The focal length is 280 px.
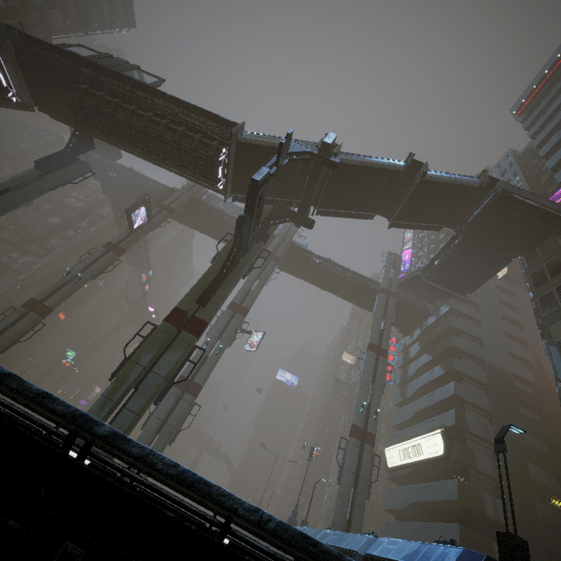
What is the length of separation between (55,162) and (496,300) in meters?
51.3

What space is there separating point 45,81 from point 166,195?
2056 centimetres

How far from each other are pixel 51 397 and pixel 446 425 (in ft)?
108

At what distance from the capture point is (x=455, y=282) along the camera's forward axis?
2984 centimetres

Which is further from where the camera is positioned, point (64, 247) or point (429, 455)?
point (64, 247)

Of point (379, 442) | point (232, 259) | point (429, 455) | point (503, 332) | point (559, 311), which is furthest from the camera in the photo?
point (379, 442)

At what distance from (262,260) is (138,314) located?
46.9 m

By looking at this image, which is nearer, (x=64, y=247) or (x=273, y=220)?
(x=273, y=220)

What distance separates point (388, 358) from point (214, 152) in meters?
37.6

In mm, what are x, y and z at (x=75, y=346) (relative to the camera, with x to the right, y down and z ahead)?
(-48342, 15631, 66250)

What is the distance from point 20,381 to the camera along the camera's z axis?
2.93 metres

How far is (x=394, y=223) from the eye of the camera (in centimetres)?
2491

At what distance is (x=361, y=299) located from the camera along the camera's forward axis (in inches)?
1606

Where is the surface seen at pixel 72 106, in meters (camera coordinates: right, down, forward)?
(-15.38, -12.85, 20.72)

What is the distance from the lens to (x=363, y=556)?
1145cm

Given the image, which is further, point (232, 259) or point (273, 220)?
point (273, 220)

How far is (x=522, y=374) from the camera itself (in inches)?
1240

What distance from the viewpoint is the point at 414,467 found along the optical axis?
2873 centimetres

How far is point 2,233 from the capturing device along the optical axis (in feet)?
172

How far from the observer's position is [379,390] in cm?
2742

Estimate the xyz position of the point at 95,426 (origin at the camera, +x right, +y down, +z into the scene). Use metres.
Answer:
(-1.87, 1.47, 2.83)

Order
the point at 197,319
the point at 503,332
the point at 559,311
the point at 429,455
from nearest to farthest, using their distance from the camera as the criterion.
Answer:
the point at 197,319 < the point at 559,311 < the point at 429,455 < the point at 503,332

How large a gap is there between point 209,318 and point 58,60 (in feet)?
71.5
